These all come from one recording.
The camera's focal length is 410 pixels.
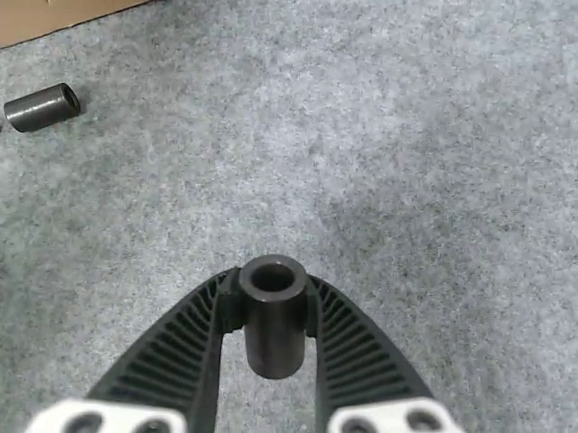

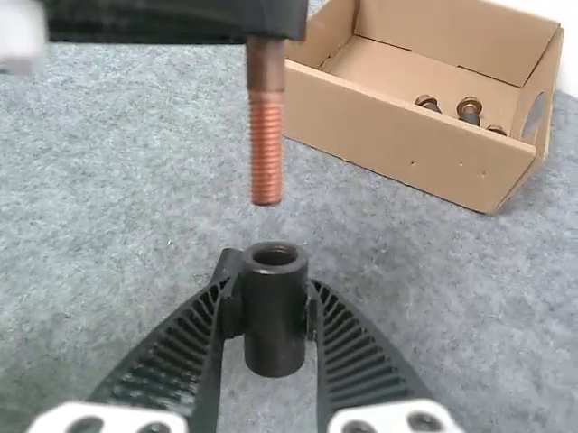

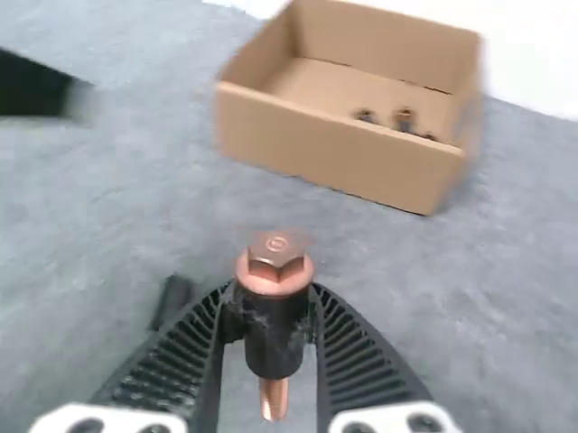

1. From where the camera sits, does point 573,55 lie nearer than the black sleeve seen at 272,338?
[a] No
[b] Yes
a
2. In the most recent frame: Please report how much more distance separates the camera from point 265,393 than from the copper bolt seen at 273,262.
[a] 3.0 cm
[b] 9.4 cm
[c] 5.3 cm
a
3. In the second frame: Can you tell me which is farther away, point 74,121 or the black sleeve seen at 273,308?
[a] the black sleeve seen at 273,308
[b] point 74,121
b
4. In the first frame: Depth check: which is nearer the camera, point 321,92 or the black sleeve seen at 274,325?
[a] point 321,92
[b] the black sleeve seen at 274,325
b
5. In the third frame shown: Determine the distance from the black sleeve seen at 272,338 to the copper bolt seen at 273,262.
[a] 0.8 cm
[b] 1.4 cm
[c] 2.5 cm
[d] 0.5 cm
c
